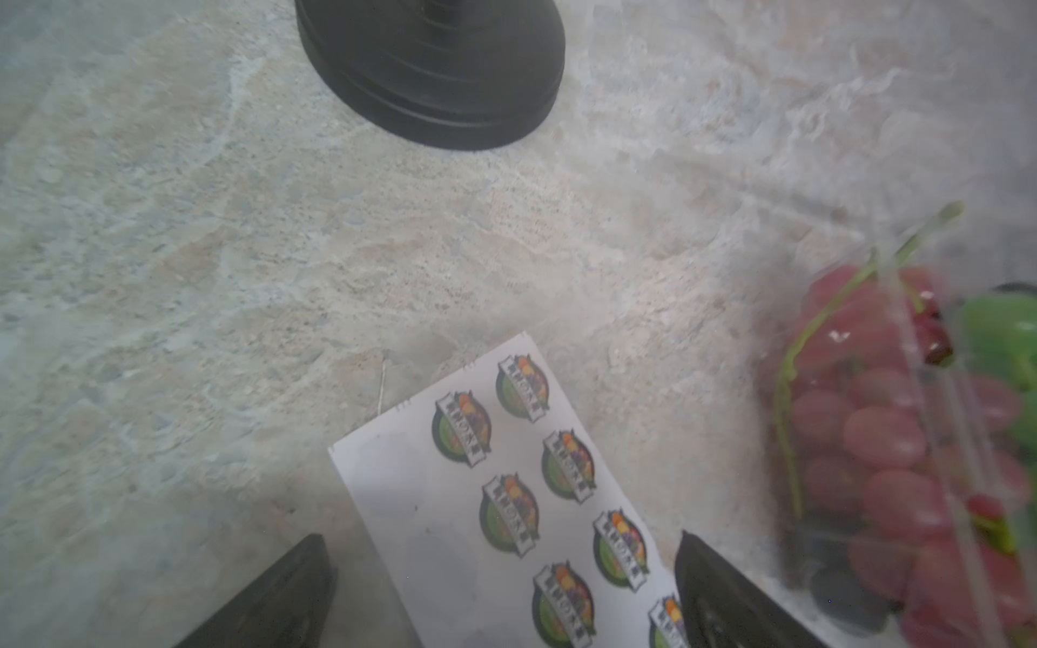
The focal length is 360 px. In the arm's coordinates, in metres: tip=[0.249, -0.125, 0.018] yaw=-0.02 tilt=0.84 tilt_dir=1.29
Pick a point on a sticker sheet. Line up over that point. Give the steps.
Sticker sheet: pixel (516, 545)
Spot straight below the gripper: (490, 536)
Gap right in the picture ≈ 0.008 m
Gap up in the picture ≈ -0.003 m
Picture right, in the arm's axes = (cos(yaw), sin(yaw)) = (cos(-0.02), sin(-0.02)) = (1.000, -0.020)
Picture up, in the arm's axes = (-sin(yaw), cos(yaw)) = (0.020, 1.000)
Move = gap right × picture right + gap up × picture up = 0.008 × (1.000, -0.020) + (-0.003) × (0.020, 1.000) = (0.008, -0.003) m
New position = tip + move = (0.249, -0.125) + (0.008, -0.003) = (0.257, -0.128) m
Distance to move = √(0.008² + (-0.003)²) = 0.009 m
Already lined up (within 0.02 m)? 0.009 < 0.02, so yes
